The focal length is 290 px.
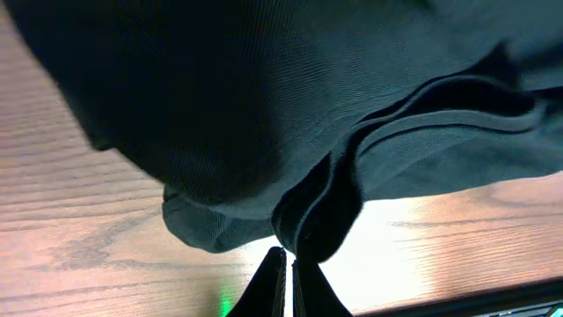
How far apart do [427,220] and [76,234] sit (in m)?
0.260

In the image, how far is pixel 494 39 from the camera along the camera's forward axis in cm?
15.9

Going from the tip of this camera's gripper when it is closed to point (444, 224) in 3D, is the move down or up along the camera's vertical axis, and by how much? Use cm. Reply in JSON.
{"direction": "down", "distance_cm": 2.0}

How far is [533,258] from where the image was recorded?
0.284 m

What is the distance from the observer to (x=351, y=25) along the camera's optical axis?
0.443 feet

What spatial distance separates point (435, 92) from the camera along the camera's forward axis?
0.547 feet

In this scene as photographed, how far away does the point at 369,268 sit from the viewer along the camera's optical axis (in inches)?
10.17

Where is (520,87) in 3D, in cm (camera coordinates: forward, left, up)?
(17.3, -14.4, 4.3)

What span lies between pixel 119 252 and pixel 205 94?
0.149 m

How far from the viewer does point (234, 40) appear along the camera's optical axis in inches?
4.92

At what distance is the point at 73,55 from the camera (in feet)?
0.404

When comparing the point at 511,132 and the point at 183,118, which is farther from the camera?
the point at 511,132

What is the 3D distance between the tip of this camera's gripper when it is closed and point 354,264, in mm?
180

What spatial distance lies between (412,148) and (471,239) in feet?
0.459

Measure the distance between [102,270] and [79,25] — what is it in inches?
7.07

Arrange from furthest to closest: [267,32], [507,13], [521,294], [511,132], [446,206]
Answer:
[521,294] > [446,206] > [511,132] > [507,13] > [267,32]

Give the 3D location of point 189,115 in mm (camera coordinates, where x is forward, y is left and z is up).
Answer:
(135, 44, 20)

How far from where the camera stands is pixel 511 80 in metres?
0.171

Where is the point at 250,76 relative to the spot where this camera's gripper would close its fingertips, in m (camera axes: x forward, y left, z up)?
(0.037, 0.015, 0.072)

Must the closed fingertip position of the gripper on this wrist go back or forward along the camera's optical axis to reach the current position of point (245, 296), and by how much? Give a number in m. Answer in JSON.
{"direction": "back", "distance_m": 0.032}

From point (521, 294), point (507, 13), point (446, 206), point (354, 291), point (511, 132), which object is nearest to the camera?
point (507, 13)

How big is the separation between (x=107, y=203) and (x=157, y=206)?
0.098 feet

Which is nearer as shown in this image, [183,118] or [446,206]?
[183,118]

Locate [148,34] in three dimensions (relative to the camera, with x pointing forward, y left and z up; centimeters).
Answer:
(12.1, 5.8, 5.3)

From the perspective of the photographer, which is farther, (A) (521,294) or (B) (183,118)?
(A) (521,294)

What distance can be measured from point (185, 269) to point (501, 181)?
0.255m

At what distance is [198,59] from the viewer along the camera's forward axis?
0.416ft
